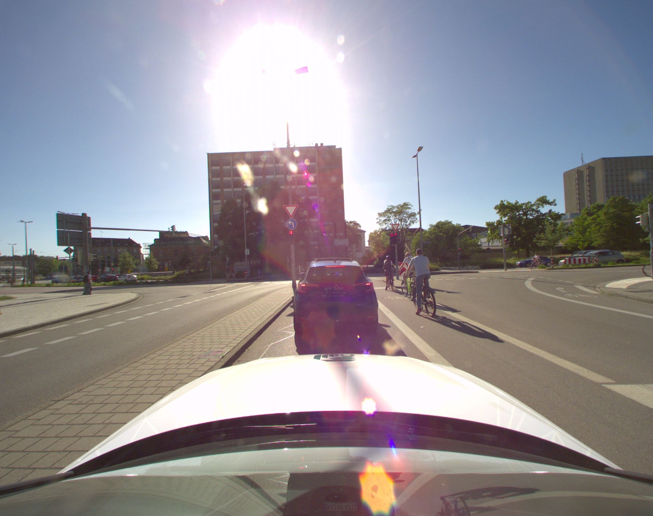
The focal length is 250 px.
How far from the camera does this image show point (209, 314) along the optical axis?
7586mm

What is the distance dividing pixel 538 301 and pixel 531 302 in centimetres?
34

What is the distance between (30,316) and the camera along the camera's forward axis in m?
9.52

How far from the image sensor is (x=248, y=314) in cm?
683

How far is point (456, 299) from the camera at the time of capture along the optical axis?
30.0 ft

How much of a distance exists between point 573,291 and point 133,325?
15836 millimetres

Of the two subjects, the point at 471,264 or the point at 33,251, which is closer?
the point at 471,264

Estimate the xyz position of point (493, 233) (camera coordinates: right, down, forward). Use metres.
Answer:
(31.86, -4.59, 47.20)

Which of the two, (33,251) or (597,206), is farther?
(597,206)

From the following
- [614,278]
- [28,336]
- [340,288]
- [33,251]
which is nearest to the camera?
[340,288]

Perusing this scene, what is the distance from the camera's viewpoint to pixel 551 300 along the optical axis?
27.9ft

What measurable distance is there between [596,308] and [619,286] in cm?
602

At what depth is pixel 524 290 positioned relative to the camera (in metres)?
10.9

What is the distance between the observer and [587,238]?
4460 centimetres

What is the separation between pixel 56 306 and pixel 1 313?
1753mm

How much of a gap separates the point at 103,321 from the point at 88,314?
2.66 meters

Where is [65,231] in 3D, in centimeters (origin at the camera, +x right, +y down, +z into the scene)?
(-1928, -195, 1884)

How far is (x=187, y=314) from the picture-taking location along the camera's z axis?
7943mm

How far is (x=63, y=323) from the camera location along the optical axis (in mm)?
7903

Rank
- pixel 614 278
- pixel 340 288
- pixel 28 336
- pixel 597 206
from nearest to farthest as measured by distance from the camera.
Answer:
pixel 340 288 < pixel 28 336 < pixel 614 278 < pixel 597 206

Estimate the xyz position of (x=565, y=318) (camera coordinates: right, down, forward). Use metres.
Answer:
(5.85, 1.46, 6.04)

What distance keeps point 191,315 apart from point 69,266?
52803 mm

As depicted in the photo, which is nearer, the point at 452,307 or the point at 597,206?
the point at 452,307
